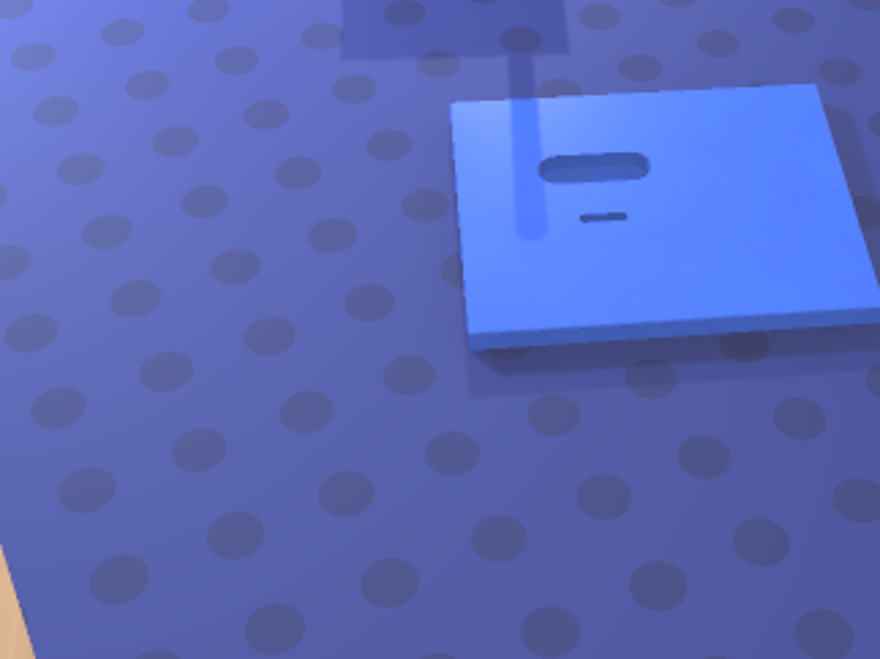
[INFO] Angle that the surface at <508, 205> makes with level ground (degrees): 0
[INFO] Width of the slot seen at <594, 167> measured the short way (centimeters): 1.5
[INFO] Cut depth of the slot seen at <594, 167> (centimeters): 0.7
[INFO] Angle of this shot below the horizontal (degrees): 49
